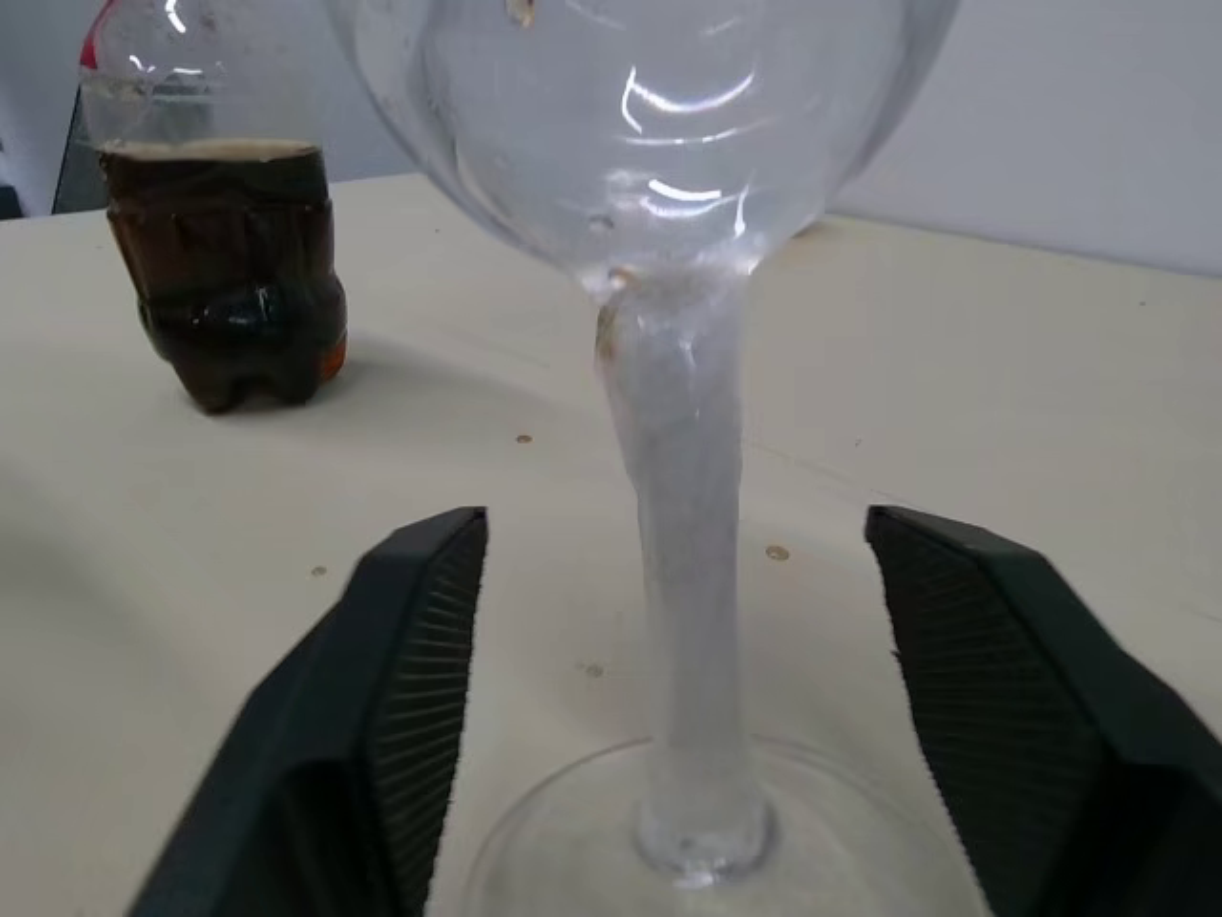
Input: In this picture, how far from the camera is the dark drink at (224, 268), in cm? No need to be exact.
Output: 23 cm
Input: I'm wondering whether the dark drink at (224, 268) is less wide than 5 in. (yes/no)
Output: yes
